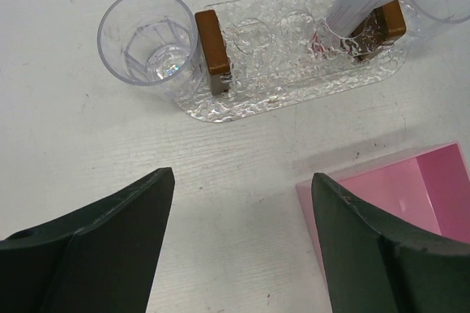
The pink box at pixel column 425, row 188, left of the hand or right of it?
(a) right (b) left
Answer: (a)
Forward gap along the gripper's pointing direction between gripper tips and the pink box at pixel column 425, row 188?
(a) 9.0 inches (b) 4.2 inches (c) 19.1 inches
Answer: (b)
